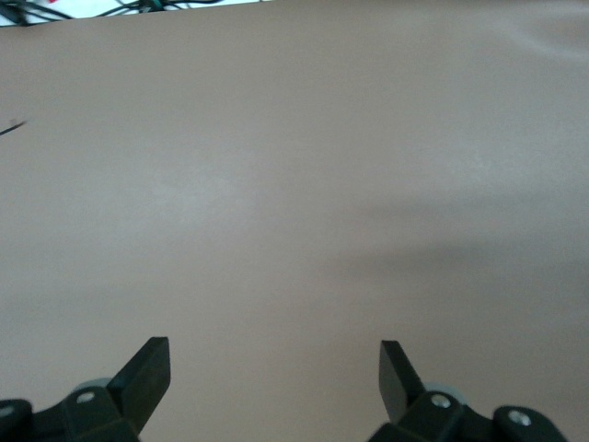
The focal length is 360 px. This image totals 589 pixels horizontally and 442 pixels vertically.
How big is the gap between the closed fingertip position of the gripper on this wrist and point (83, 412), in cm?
8.4

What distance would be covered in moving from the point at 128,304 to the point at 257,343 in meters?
0.213

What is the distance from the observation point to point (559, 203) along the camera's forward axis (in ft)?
1.768

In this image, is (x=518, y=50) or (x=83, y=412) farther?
(x=518, y=50)

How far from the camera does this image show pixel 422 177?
54.0 centimetres

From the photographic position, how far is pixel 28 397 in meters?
0.574

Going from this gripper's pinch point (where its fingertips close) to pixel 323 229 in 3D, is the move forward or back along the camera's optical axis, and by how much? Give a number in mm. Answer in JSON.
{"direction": "forward", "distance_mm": 384}

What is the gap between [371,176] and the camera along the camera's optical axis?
542 millimetres

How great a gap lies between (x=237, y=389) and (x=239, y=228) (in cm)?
25.6

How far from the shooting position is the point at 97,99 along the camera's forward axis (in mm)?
543

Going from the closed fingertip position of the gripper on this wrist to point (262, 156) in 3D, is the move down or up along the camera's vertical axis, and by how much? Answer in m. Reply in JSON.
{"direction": "up", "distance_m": 0.167}

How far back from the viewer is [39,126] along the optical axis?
54.6 cm

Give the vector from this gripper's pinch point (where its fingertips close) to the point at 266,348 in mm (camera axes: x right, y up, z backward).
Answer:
(-38, -132, -397)

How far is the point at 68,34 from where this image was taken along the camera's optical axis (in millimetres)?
540

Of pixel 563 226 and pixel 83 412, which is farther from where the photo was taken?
pixel 563 226

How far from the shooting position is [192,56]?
53.7 centimetres

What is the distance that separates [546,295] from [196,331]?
1.800ft

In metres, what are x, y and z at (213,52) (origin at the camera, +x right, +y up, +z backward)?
(-0.126, 0.260, -0.536)

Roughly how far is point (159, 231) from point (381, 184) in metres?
0.349

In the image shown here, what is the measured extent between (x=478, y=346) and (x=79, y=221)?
65.4 cm

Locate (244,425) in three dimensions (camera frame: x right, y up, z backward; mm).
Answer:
(-85, -323, -570)

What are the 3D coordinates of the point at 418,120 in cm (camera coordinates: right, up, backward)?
(18.2, 15.8, -53.6)

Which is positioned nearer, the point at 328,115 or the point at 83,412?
the point at 83,412

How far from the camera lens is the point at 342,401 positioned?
1.852 ft

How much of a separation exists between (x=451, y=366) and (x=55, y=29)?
0.802 metres
